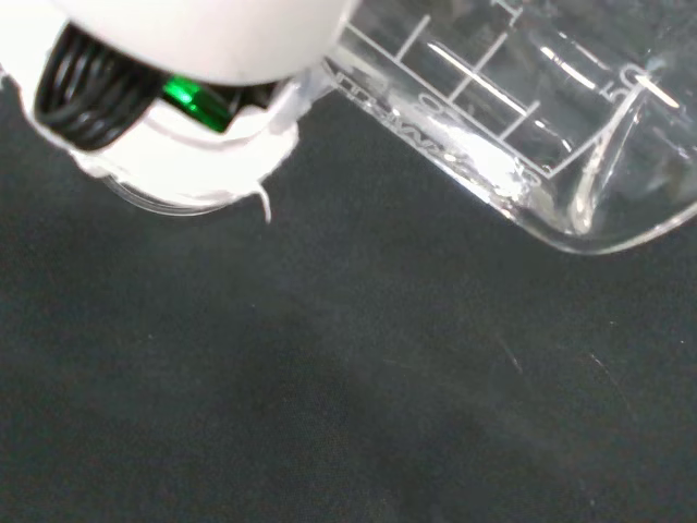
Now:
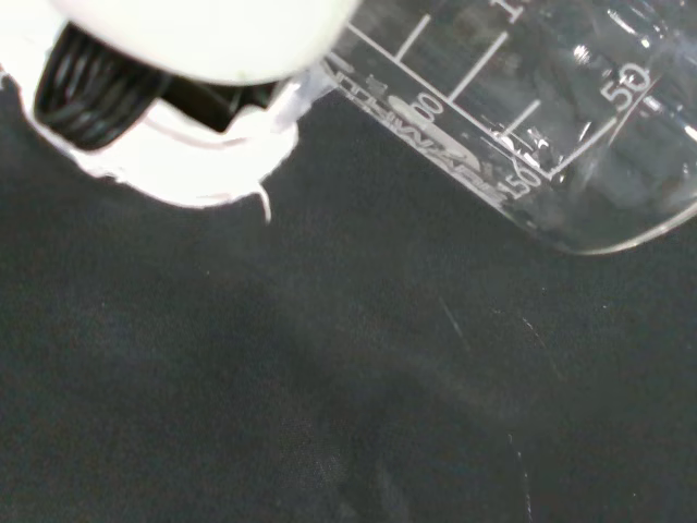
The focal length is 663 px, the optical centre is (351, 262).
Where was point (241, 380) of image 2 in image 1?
[286, 415]
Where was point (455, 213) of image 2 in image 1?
[509, 244]
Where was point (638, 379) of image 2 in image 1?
out of view
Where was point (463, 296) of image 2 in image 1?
[521, 330]
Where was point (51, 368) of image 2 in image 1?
[98, 400]
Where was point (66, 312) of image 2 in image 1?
[114, 344]
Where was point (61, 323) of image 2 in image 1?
[109, 355]
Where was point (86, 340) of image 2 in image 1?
[132, 372]
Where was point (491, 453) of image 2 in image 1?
[561, 501]
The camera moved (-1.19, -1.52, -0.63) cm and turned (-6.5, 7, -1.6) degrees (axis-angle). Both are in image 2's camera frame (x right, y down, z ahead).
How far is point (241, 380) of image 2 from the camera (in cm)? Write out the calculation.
Match in image 1: (286, 415)
Lens distortion: small
Corrected for the turn = (286, 415) rotated by (6.5, -7, 1.6) degrees = (202, 337)
Parallax in y = 337 - 380 = -43 px
Pixels from centre = 337 - 262 = 75 px
Depth = (focal length * move down - pixels from centre * move ahead) / parallax = (663 * (-1.52) - 75 * (-0.63)) / (-43) = (-1007.76 - (-47.25)) / (-43) = -960.51 / (-43) = 22.3 cm
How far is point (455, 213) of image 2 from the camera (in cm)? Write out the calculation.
Match in image 1: (509, 244)
Lens distortion: small
Corrected for the turn = (509, 244) rotated by (6.5, -7, 1.6) degrees = (428, 173)
Parallax in y = 173 - 213 = -40 px
Pixels from centre = 173 - 262 = -89 px
Depth = (focal length * move down - pixels from centre * move ahead) / parallax = (663 * (-1.52) - (-89) * (-0.63)) / (-40) = (-1007.76 - 56.07) / (-40) = -1063.83 / (-40) = 26.6 cm
